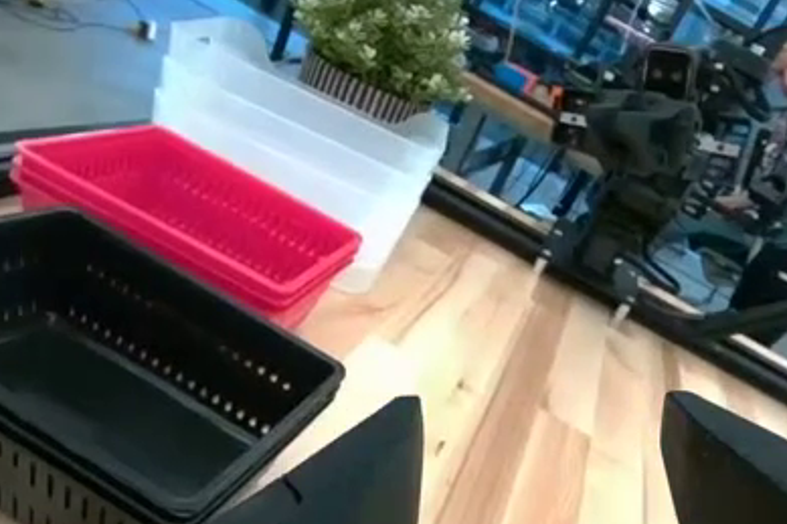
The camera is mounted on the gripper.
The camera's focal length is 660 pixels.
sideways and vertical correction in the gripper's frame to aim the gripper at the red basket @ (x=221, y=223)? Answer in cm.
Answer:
left 18.0, down 3.6
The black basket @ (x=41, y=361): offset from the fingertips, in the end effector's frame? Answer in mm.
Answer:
left 212, down 68, forward 174
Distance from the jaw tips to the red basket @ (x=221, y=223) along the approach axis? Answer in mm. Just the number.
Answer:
320
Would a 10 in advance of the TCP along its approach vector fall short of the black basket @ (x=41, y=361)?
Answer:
Nope
